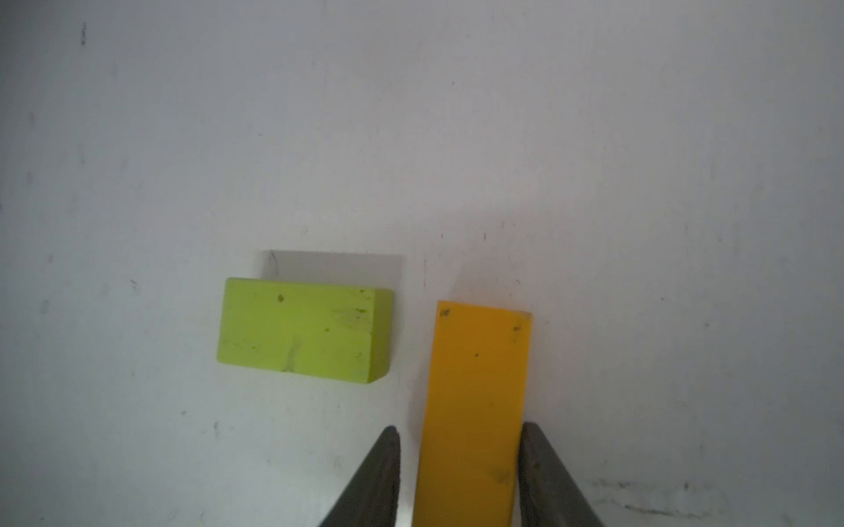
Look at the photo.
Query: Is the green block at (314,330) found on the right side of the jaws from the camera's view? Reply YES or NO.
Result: NO
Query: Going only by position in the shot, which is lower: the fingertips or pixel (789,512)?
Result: In the shot, pixel (789,512) appears lower than the fingertips.
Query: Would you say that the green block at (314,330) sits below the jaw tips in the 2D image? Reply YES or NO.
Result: NO.
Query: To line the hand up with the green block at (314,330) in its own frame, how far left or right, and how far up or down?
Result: It's 4.5cm left and 2.9cm up in the gripper's frame.
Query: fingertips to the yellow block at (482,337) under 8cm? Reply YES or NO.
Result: YES
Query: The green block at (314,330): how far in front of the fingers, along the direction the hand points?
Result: Estimated 1.6cm.
